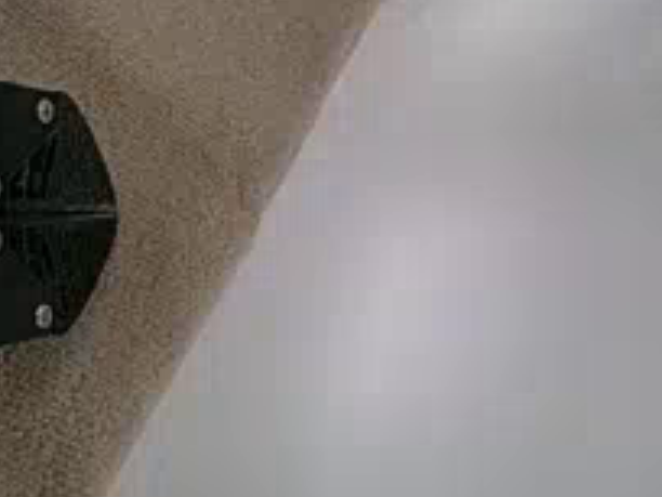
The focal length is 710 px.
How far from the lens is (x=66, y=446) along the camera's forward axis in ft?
0.612

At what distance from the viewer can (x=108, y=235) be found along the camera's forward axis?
201mm

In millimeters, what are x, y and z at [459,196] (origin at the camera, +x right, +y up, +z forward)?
(63, 26, 341)

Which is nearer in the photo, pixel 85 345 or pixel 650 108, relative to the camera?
pixel 85 345

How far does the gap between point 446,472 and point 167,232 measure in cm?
14.8

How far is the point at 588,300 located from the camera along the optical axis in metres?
0.400

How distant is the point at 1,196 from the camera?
6.48 inches

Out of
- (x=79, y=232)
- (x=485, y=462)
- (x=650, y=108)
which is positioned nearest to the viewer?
(x=79, y=232)

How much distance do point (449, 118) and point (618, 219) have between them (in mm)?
171

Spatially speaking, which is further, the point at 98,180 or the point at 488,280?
the point at 488,280

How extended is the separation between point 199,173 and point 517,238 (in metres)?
0.194

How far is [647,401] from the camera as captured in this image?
41.5 cm

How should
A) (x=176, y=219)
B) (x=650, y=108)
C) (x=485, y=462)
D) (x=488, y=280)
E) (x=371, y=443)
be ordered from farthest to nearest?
(x=650, y=108)
(x=488, y=280)
(x=485, y=462)
(x=371, y=443)
(x=176, y=219)

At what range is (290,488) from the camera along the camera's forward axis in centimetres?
23.2

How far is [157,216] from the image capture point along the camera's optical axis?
221 mm

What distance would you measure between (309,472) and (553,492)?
14.5 cm

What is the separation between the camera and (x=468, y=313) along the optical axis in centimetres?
32.1

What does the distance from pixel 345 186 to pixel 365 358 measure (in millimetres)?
70

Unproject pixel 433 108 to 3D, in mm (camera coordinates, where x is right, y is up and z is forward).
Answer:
(51, 70, 347)

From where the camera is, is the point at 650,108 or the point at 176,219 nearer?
the point at 176,219

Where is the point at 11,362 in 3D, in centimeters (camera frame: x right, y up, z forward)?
(-8.1, -2.9, 18.2)

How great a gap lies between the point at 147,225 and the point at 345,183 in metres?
0.096

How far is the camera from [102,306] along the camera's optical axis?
0.202 meters
